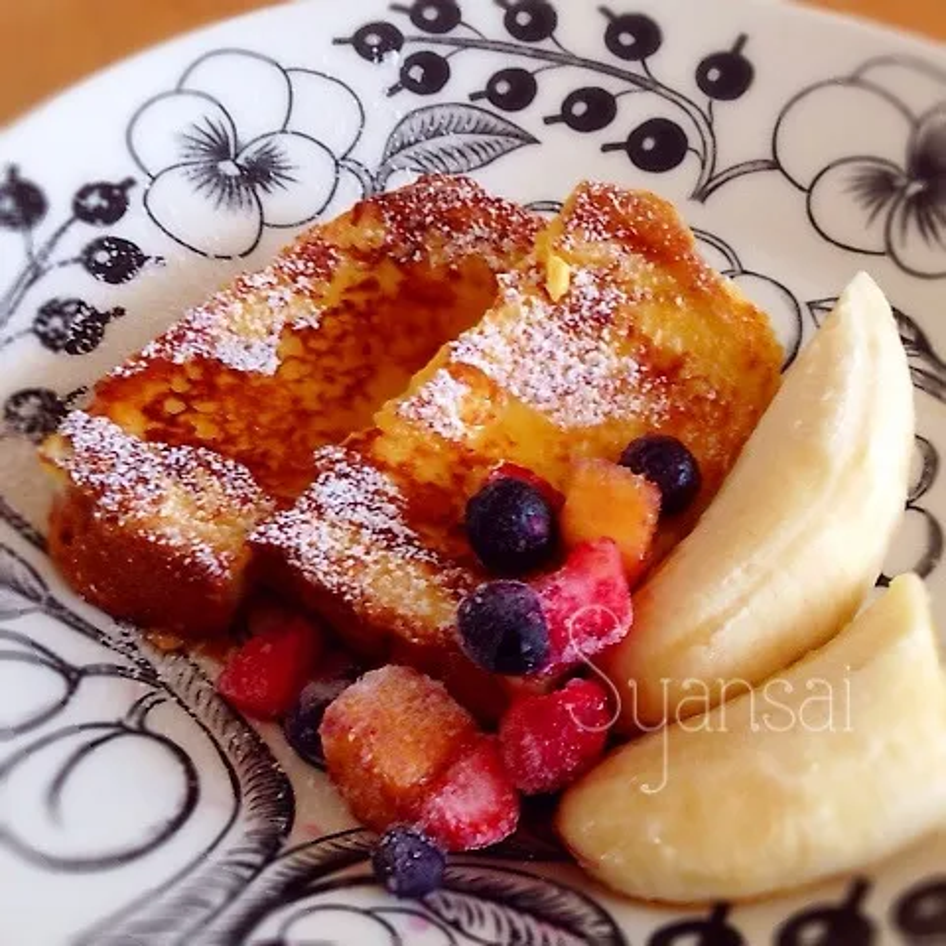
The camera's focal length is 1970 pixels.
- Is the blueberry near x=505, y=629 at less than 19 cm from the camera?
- no
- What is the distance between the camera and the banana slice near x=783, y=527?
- 29.8 cm
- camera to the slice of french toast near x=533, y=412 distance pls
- 33.1 cm
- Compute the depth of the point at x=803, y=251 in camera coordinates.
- 37.2 cm
